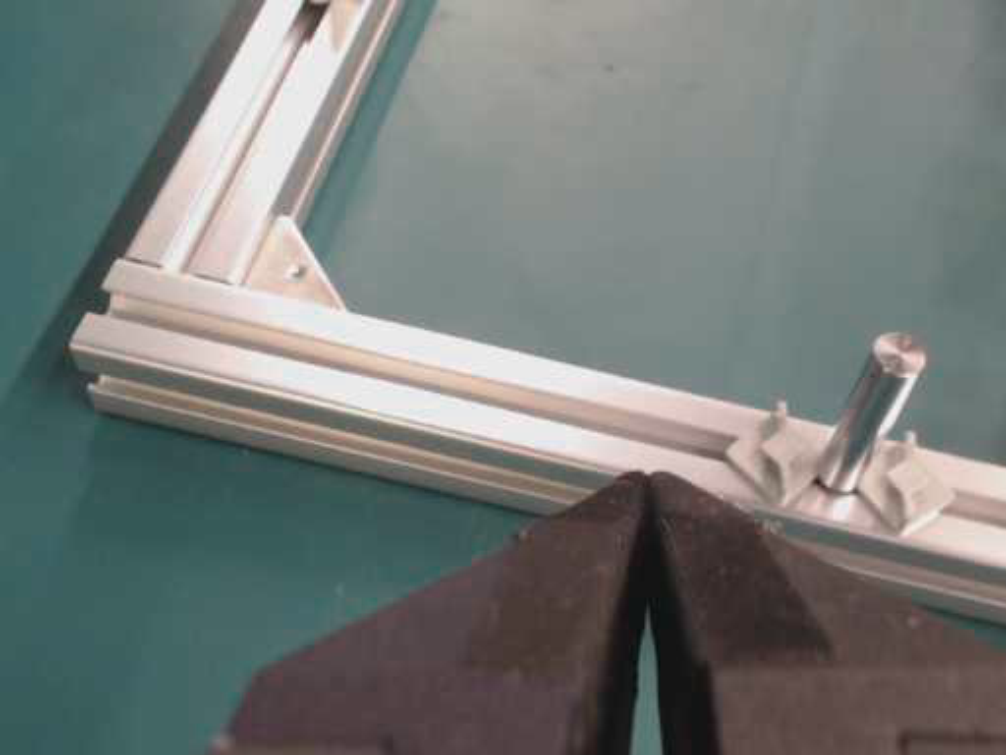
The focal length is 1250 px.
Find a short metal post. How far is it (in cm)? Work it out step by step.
Position in the image: (896, 358)
Edge pixels: (847, 400), (893, 423)
Size in the image = √((893 − 847)² + (423 − 400)²) = 51 px
Actual size ≈ 1.2 cm
Depth = focal length × actual size / size in the image = 1250 × 1.2 / 51 = 29.4 cm
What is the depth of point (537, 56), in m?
0.43
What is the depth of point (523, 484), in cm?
33.0
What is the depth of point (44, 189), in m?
0.38
